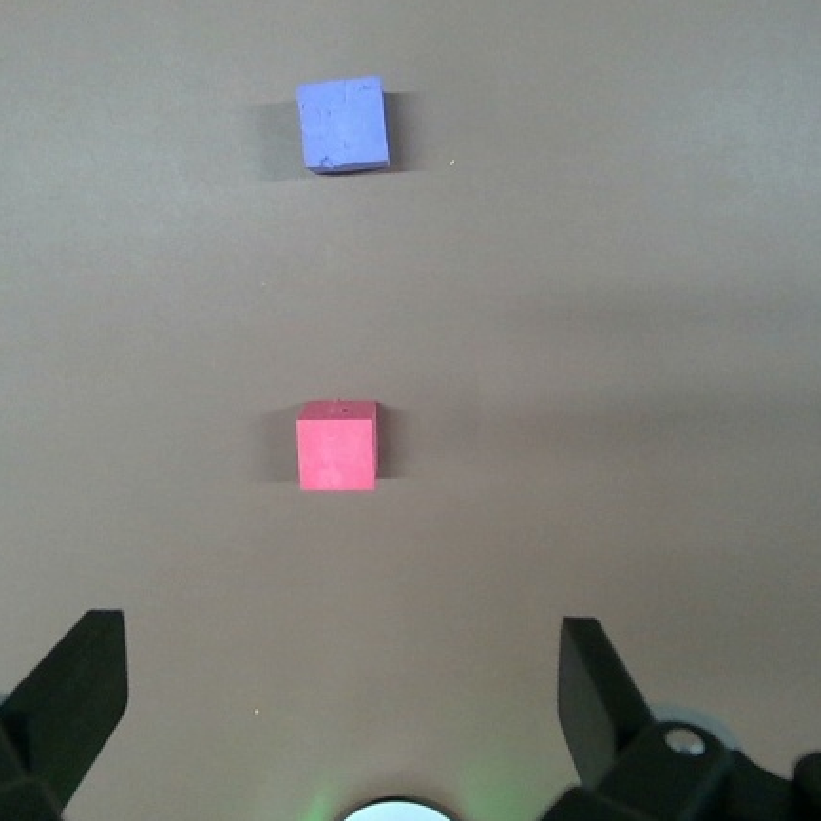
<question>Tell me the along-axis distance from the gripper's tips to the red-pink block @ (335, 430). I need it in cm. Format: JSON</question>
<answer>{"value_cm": 41.1}</answer>
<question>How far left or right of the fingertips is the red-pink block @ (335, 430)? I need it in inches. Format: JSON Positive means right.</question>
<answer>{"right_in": -1.3}</answer>
